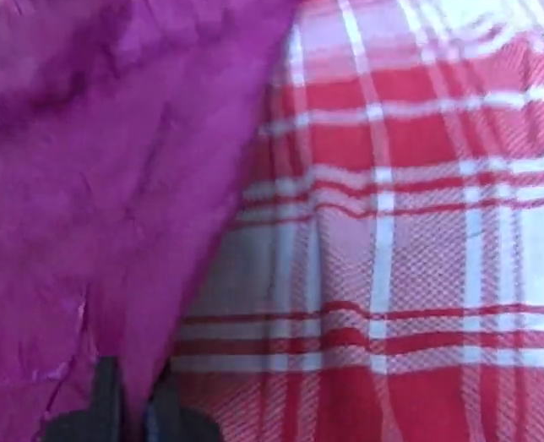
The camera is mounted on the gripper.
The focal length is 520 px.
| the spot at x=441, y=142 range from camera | 23.4 centimeters |
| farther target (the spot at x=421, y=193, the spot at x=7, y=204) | The spot at x=7, y=204 |
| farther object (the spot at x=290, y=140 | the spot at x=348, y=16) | The spot at x=348, y=16 |
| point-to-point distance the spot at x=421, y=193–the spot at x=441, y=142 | 3.1 centimeters |
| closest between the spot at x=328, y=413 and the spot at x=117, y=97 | The spot at x=328, y=413 |
